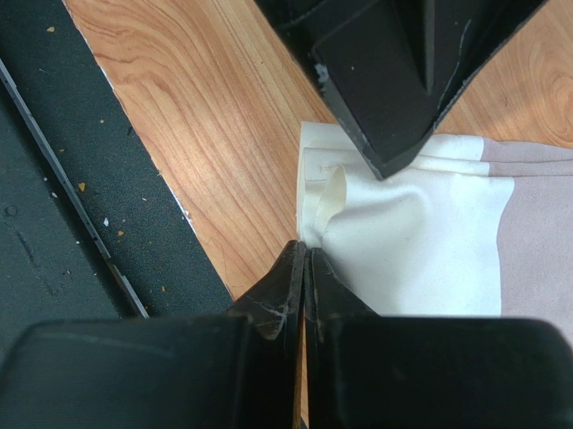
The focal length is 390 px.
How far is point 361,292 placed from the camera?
0.489 feet

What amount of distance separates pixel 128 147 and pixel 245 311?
4.56 inches

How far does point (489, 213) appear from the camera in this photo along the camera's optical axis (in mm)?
155

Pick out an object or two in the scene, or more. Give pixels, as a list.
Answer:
- cream band (407, 232)

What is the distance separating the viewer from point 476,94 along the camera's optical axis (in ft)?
0.523

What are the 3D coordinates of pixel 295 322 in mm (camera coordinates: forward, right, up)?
(82, 2, -23)

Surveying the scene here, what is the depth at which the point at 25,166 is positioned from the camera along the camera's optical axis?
15.1 centimetres

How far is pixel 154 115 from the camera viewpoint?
15.5cm

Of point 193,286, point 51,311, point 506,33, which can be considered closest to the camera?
point 506,33

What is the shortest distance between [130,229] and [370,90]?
0.125m

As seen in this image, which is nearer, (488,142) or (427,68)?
(427,68)

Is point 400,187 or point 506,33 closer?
point 506,33

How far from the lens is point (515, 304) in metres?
0.154

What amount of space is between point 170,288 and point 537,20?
0.654ft

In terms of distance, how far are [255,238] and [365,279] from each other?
1.83 inches

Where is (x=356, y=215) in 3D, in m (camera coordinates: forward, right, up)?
(0.148, 0.027, 0.000)

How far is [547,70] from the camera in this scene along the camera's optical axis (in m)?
0.161

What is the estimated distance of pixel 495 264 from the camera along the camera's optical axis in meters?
0.155
